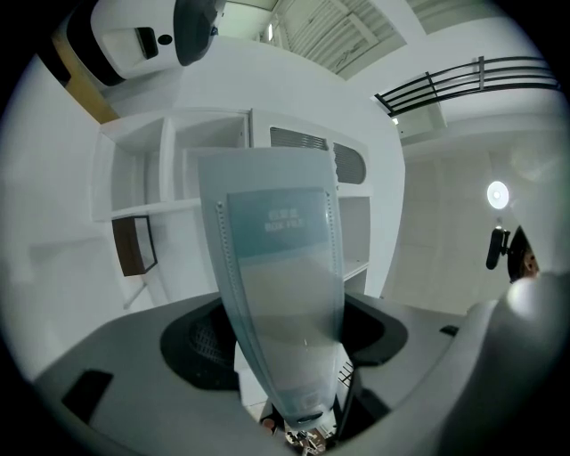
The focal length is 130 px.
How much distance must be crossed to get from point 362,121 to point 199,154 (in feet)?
4.765

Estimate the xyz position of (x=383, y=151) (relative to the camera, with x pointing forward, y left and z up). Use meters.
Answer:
(1.240, -1.130, 0.870)

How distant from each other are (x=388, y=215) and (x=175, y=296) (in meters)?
1.979

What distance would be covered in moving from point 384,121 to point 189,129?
2.183 metres

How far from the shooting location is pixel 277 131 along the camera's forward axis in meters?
0.397

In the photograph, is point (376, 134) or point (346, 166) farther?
point (376, 134)

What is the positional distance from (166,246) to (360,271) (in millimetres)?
966

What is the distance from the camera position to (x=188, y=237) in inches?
19.91

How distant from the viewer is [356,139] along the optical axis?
3.236ft

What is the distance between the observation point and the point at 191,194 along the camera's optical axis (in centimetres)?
51.0

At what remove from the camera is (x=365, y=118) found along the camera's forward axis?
1.063 meters

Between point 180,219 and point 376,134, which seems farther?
point 376,134

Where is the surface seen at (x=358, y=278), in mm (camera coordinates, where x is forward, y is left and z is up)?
(768, -463, -332)

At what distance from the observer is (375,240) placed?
1.231 metres

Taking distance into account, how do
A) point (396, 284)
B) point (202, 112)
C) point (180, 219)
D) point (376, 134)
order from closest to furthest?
point (202, 112) → point (180, 219) → point (376, 134) → point (396, 284)

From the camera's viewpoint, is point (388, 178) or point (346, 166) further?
point (388, 178)

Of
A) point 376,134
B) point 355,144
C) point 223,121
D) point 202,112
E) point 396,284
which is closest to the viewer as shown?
point 202,112

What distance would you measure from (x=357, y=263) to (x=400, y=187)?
5.352 feet

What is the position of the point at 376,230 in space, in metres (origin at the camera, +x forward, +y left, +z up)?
(1.224, -0.923, -0.037)

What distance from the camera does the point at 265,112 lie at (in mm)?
365

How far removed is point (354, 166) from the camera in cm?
57.6

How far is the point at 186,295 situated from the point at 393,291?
17.563ft

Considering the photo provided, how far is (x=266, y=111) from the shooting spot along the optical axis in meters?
0.365
